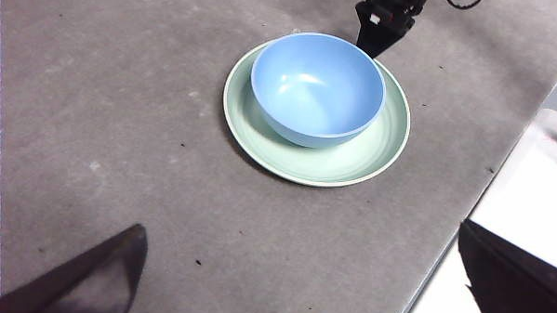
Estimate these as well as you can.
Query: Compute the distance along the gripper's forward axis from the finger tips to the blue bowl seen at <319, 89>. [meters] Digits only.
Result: 0.37
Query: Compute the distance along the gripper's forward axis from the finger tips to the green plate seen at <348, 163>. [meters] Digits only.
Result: 0.29
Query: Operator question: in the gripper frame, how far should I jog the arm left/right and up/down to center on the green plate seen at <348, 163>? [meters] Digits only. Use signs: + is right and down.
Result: (0.04, 0.11)
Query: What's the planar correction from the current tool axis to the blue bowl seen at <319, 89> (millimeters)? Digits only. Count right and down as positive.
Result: (16, 52)
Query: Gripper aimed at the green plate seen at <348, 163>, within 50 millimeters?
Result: No
